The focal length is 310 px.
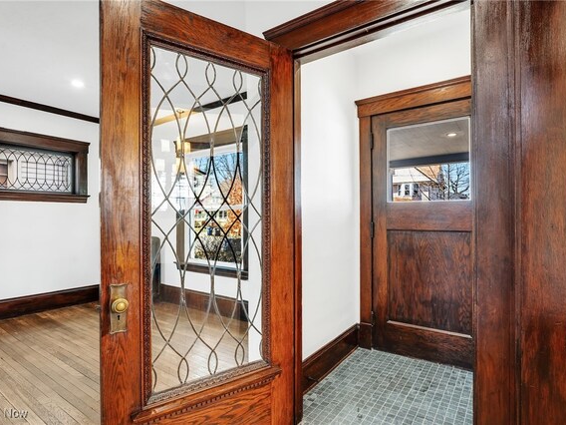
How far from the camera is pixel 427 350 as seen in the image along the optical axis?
266 cm

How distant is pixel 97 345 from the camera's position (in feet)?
11.2

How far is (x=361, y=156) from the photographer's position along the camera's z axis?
3.01 metres

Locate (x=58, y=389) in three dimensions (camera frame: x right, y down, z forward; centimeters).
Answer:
(-175, 138, 249)

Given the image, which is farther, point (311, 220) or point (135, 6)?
point (311, 220)

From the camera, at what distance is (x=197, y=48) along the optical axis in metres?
1.44

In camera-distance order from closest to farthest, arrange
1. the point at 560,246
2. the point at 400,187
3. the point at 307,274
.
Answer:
1. the point at 560,246
2. the point at 307,274
3. the point at 400,187

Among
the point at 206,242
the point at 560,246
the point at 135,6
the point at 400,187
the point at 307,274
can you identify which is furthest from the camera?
the point at 400,187

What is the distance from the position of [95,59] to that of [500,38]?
12.0 feet

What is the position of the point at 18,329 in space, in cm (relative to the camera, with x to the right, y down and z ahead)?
(-316, 140, 385)

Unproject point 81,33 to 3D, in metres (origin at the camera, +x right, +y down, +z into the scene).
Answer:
(-1.77, -1.57, 2.81)

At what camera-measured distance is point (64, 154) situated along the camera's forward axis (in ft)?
16.2

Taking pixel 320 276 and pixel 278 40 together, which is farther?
pixel 320 276

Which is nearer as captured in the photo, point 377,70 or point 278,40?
point 278,40

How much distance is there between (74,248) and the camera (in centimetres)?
494

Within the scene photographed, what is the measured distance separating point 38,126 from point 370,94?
465 centimetres

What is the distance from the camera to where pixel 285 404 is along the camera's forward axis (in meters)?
1.72

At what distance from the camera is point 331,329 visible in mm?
2588

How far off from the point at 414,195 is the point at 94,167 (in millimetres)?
4942

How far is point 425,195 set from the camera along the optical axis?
272cm

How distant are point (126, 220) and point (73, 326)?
3.62 metres

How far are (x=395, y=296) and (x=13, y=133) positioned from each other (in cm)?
525

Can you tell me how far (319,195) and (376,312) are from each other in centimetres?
133
